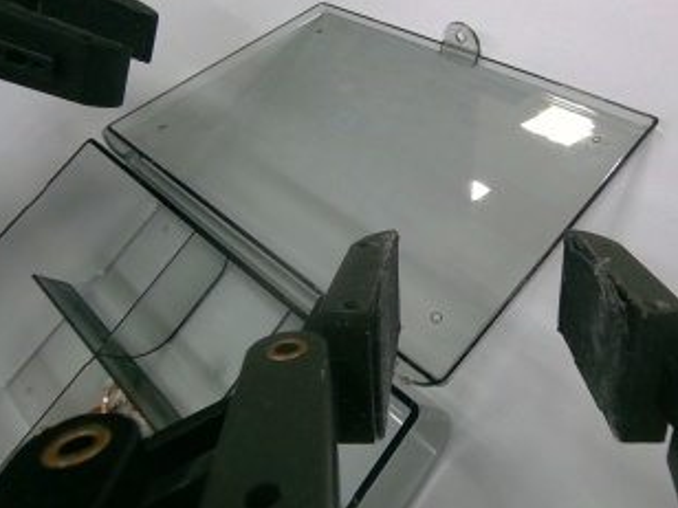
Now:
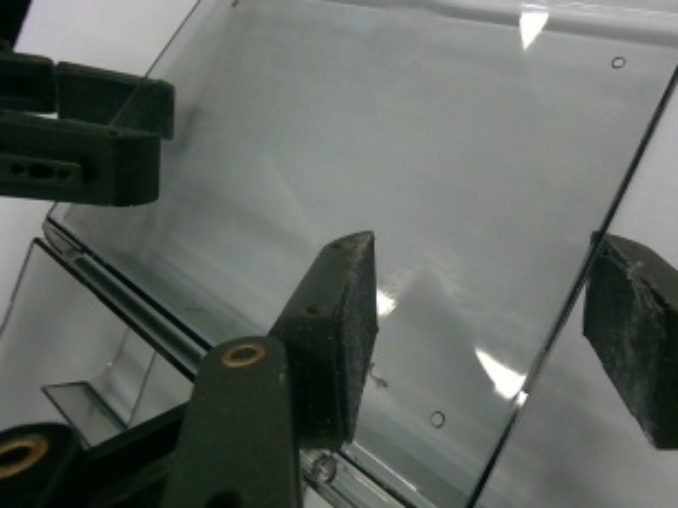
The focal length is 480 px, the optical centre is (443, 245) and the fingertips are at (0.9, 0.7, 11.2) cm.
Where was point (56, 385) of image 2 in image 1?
[45, 278]
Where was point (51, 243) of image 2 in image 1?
[110, 145]
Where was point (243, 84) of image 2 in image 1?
[311, 85]
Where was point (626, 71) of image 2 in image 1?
[599, 145]
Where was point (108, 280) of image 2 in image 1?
[165, 180]
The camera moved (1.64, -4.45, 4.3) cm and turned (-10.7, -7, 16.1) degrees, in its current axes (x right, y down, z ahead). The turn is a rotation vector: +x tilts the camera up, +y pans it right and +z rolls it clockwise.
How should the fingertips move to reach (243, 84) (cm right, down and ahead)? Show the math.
Match in image 1: (311, 85)
Lens distortion: small
With the camera's turn undone = (311, 85) rotated by (10.7, 7, -16.1) degrees = (311, 24)
Shift in x = 311 - 243 = 68 px
Pixels from centre = 311 - 443 = -132 px
Depth = (focal length * move right - pixels from centre * move ahead) / shift = (480 * 1.64 - (-132) * 4.3) / 68 = (787.2 - (-567.6)) / 68 = 1354.8 / 68 = 19.9 cm
Right of the camera = (x - centre x) * depth / focal length = (243 - 443) * 19.9 / 480 = -8.3 cm
Down from the camera = (y - centre y) * depth / focal length = (84 - 245) * 19.9 / 480 = -6.7 cm
From the fingertips = (right, down, depth) - fingertips = (-8.3, -6.7, 19.9) - (0.9, 0.7, 11.2) = (-9.2, -7.4, 8.7) cm
Would the fingertips close on that exact spot? no
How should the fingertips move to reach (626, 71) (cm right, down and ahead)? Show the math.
Match in image 1: (599, 145)
Lens distortion: small
With the camera's turn undone = (599, 145) rotated by (10.7, 7, -16.1) degrees = (628, -14)
Shift in y = -14 - 71 = -85 px
Pixels from centre = -14 - 245 = -259 px
Depth = (focal length * move down - pixels from centre * move ahead) / shift = (480 * (-4.45) - (-259) * 4.3) / (-85) = (-2136 - (-1113.7)) / (-85) = -1022.3 / (-85) = 12.0 cm
Right of the camera = (x - centre x) * depth / focal length = (626 - 443) * 12.0 / 480 = 4.6 cm
Down from the camera = (y - centre y) * depth / focal length = (71 - 245) * 12.0 / 480 = -4.3 cm
From the fingertips = (right, down, depth) - fingertips = (4.6, -4.3, 12.0) - (0.9, 0.7, 11.2) = (3.7, -5.0, 0.8) cm
Would the fingertips close on that exact spot? no
